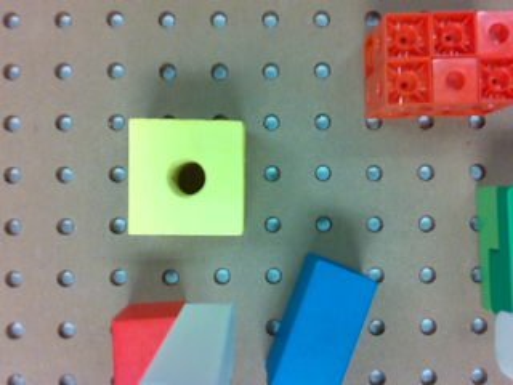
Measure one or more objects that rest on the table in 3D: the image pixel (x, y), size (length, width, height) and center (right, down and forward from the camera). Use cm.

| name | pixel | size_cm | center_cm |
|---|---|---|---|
| yellow cube block | [186, 177] | [5.0, 4.8, 3.2] | [-3.0, -0.6, 22.7] |

